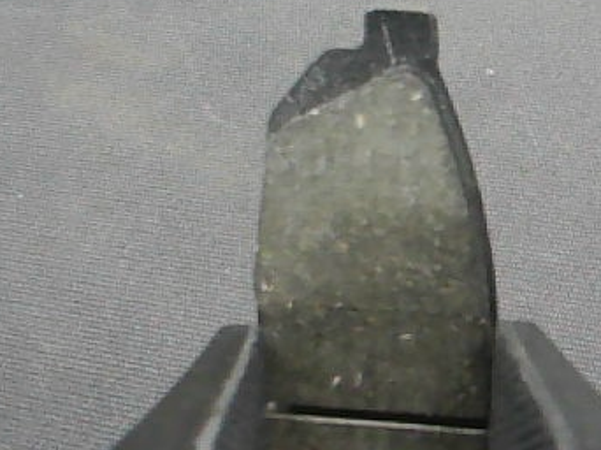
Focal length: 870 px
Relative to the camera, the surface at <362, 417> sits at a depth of 12.3 centimetres.
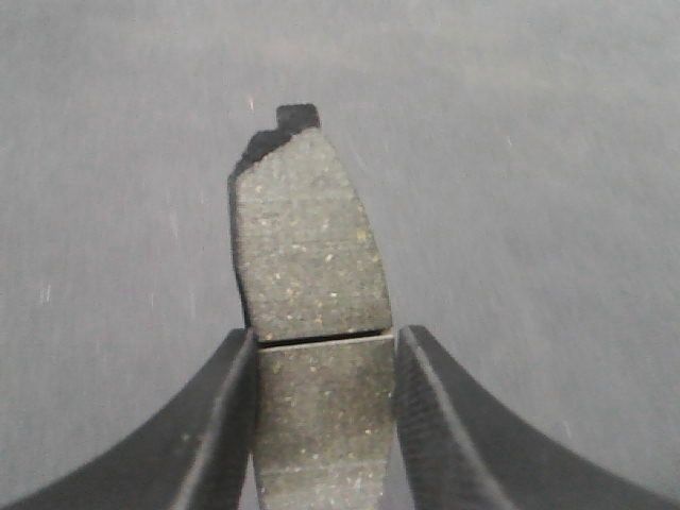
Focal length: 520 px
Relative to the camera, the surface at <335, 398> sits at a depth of 11.7 centimetres.
